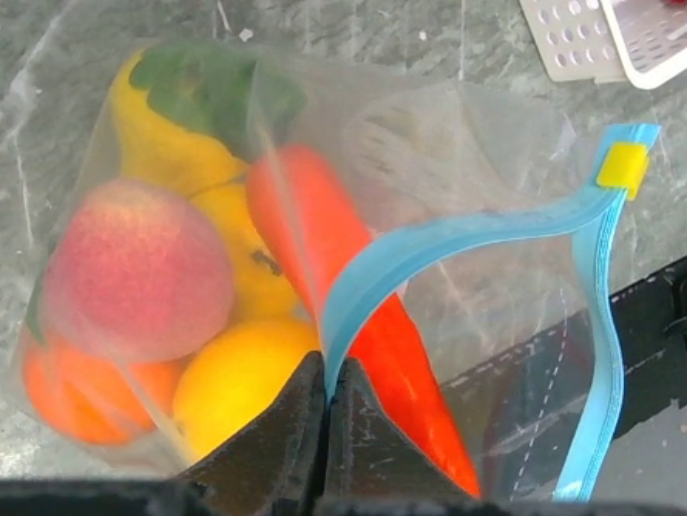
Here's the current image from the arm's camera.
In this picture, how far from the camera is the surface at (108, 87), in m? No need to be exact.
About 0.36 m.
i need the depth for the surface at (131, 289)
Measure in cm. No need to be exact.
About 25 cm.
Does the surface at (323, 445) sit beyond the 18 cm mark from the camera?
Nope.
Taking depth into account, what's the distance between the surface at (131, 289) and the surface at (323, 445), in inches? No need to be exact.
About 7 in.
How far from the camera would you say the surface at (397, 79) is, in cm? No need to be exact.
About 42 cm.
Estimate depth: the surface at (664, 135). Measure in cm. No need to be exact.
About 50 cm.
